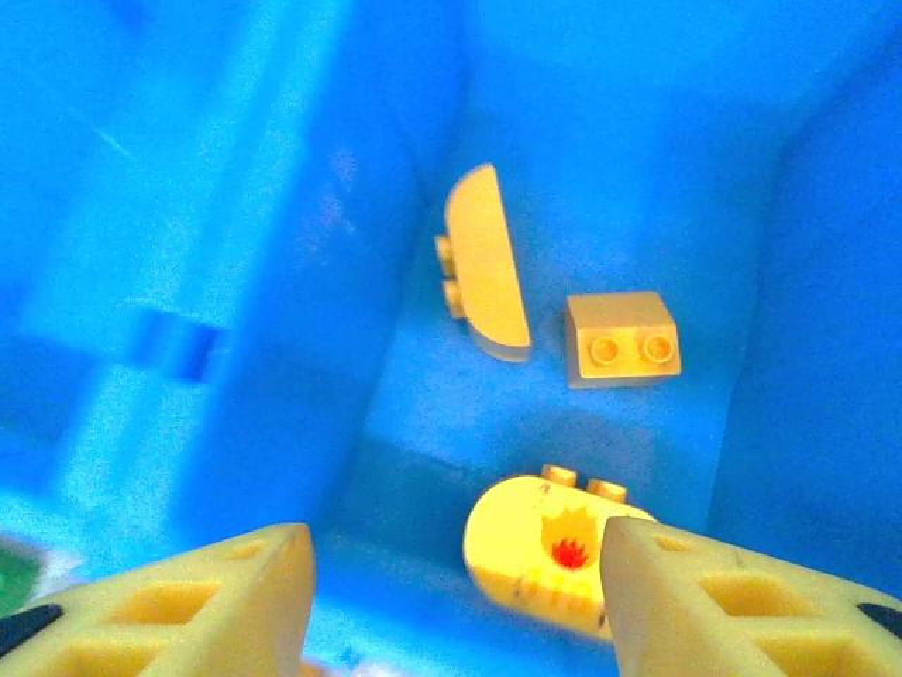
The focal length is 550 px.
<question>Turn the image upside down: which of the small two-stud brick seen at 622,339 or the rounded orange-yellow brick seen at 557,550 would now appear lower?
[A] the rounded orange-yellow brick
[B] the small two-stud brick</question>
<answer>B</answer>
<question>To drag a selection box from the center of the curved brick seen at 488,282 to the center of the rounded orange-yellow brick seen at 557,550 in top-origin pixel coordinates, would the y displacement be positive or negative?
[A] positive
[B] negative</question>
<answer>A</answer>
